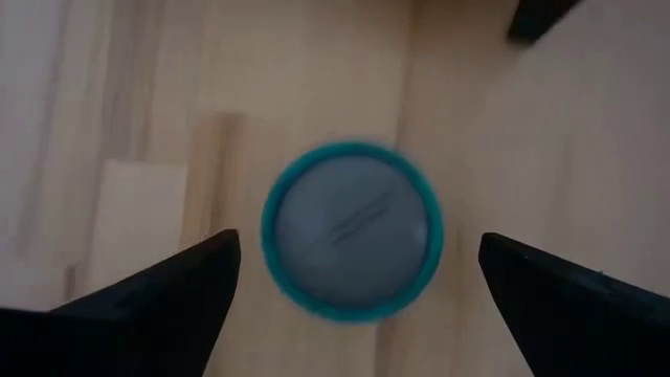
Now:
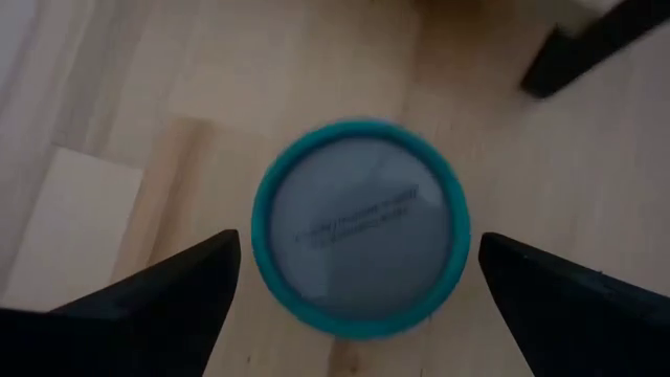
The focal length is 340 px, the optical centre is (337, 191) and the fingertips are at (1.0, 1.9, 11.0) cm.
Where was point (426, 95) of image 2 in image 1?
[424, 65]
